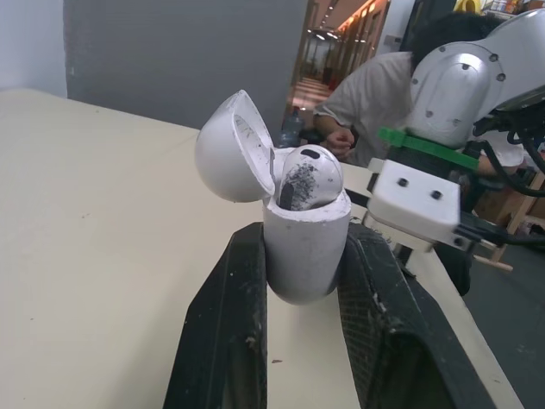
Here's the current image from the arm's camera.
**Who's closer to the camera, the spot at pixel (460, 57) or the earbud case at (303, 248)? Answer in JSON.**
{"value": "earbud case at (303, 248)"}

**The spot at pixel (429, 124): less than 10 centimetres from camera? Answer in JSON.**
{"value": false}

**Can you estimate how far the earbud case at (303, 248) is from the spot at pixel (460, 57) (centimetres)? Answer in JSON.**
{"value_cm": 21.3}

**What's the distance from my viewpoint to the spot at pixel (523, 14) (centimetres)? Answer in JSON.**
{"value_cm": 21.3}

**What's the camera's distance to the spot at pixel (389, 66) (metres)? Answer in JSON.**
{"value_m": 1.001}

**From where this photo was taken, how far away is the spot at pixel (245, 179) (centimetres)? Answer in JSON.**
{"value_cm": 6.7}

